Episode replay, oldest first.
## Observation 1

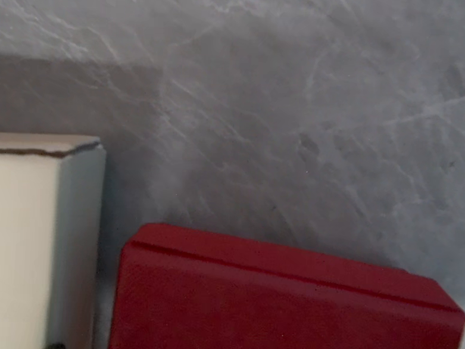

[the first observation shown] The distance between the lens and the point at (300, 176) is 0.129m.
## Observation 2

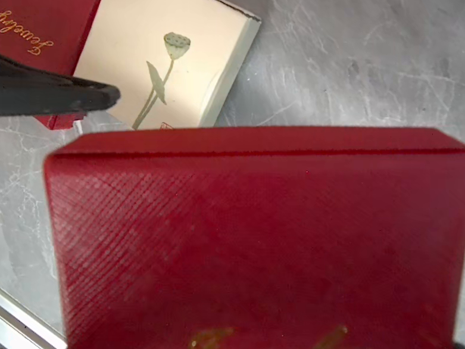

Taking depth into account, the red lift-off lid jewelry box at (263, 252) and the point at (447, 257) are 0.035m apart.
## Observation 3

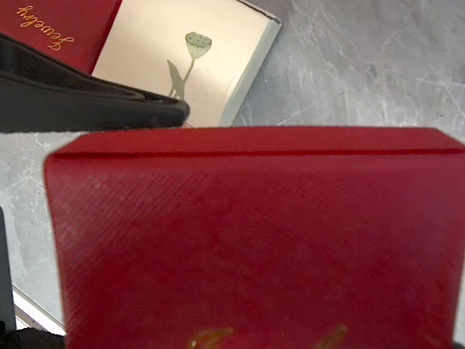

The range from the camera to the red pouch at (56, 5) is 0.254m.
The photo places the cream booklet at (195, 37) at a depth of 0.228m.
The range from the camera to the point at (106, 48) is 0.246m.
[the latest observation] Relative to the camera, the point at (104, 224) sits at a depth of 0.076m.
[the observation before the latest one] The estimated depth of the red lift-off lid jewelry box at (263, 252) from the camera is 0.077m.
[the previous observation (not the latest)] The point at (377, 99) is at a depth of 0.233m.
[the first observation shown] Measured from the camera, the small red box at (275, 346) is 0.096m away.
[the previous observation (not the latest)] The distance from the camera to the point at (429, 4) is 0.215m.
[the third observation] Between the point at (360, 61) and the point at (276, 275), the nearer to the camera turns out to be the point at (276, 275).
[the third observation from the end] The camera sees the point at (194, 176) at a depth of 0.131m.
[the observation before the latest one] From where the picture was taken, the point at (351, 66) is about 0.235m away.
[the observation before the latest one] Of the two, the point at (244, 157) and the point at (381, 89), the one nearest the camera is the point at (244, 157).
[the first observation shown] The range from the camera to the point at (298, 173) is 0.129m.
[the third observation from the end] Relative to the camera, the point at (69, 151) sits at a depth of 0.099m.
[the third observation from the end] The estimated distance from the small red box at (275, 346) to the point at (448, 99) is 0.088m.
